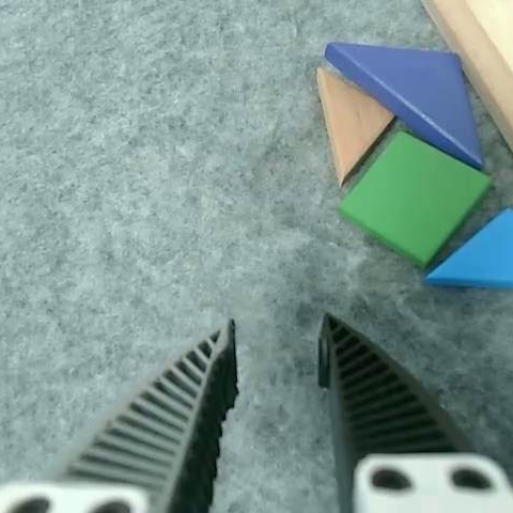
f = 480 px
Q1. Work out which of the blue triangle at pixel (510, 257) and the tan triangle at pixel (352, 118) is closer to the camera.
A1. The blue triangle

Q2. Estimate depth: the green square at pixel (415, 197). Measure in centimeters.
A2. Approx. 14.9 cm

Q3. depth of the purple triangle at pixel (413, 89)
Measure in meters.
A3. Approx. 0.157 m

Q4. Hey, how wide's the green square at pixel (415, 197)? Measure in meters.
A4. Approx. 0.033 m

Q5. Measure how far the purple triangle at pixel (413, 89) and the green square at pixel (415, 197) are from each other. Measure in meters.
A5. Approx. 0.037 m

